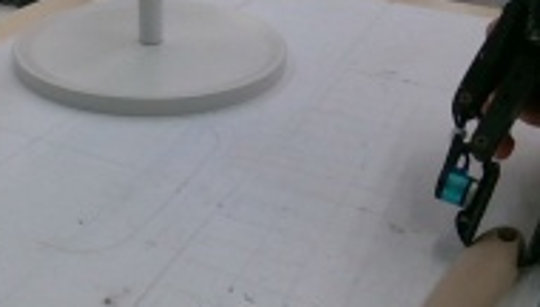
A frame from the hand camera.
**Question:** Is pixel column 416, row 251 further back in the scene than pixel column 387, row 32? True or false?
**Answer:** false

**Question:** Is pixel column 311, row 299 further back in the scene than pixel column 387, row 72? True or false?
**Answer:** false

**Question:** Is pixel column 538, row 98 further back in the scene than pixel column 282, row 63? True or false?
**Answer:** false

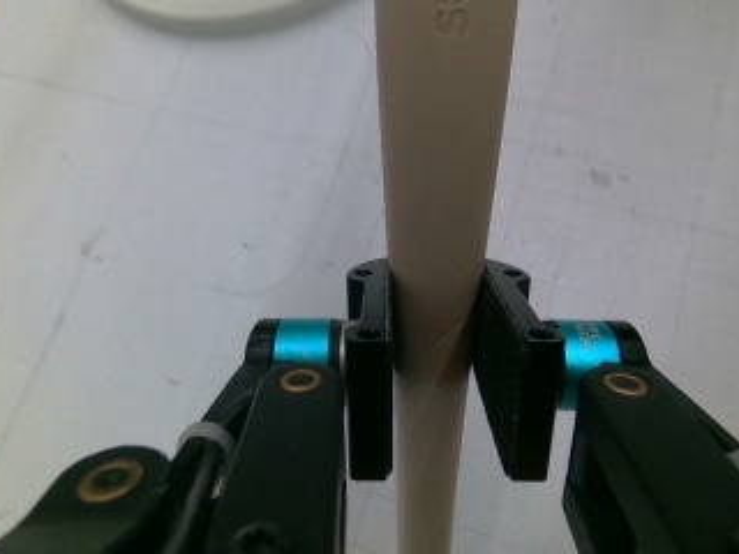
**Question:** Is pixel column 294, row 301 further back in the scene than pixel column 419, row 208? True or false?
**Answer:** true

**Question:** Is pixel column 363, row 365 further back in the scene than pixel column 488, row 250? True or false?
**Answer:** false

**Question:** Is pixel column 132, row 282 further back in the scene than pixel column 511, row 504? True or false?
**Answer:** true

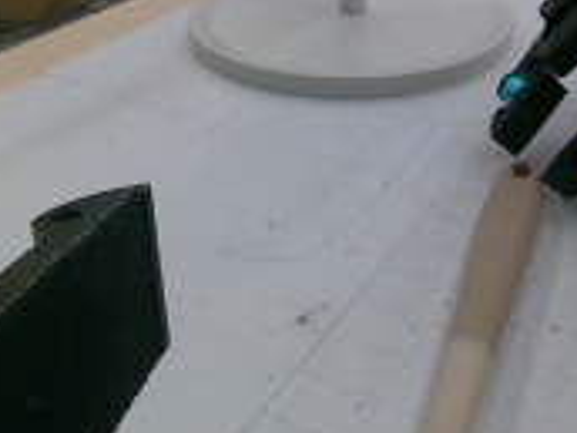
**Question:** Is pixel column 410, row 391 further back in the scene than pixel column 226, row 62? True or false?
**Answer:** false

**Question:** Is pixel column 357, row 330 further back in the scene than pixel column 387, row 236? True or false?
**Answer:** false

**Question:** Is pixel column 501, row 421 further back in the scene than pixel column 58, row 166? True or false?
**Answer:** false

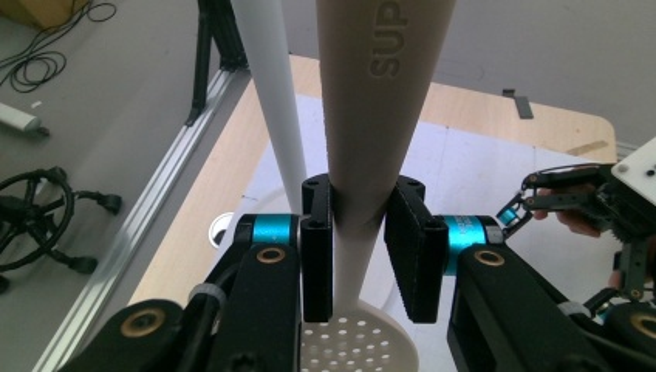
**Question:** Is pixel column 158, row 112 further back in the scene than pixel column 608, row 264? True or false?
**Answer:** true

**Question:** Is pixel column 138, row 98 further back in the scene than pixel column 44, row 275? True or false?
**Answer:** true

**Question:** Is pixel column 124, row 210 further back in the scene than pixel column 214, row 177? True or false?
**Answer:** true

